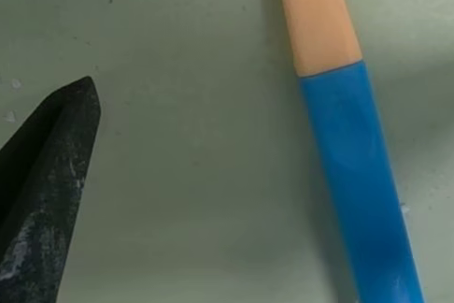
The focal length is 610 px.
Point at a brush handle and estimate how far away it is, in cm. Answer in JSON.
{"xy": [342, 112], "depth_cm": 12.4}
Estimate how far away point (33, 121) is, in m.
0.10
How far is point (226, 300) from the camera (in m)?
0.15
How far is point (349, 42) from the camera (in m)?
0.12
